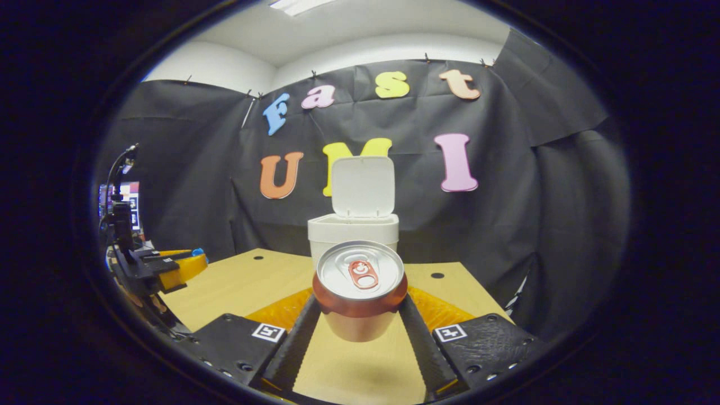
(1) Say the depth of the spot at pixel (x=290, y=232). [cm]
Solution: It's 91.0 cm away.
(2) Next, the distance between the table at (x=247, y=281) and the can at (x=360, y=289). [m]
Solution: That's roughly 0.653 m.
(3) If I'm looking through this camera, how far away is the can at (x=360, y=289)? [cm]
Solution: Roughly 9.5 cm.
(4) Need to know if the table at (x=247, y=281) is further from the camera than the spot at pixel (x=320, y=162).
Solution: No.
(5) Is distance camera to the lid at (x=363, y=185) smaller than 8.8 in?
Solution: No.
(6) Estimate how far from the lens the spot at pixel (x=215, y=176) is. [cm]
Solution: About 83.7 cm from the camera.
